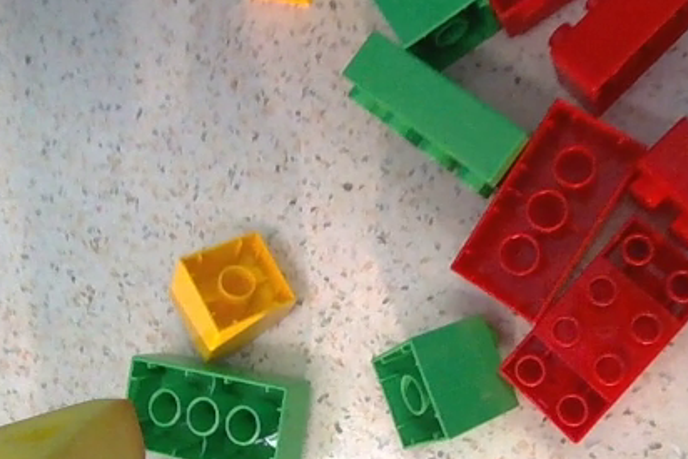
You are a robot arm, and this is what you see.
What's the approach-axis offset to the green studded plastic brick at [214, 416] from the fingertips (centimeters)?

10.5 centimeters

Are my finger tips less than 8.4 centimeters off from the yellow lego at [232, 292]?

No

Before grasping the green studded plastic brick at [214, 416], does the gripper need to go left?

Yes

